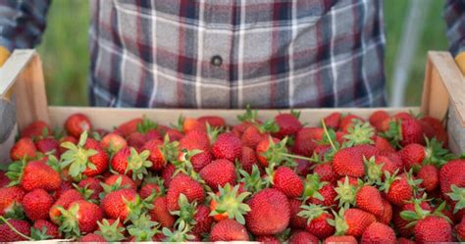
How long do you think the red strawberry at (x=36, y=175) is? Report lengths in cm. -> 4.9cm
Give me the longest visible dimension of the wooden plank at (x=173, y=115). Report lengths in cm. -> 41.0cm
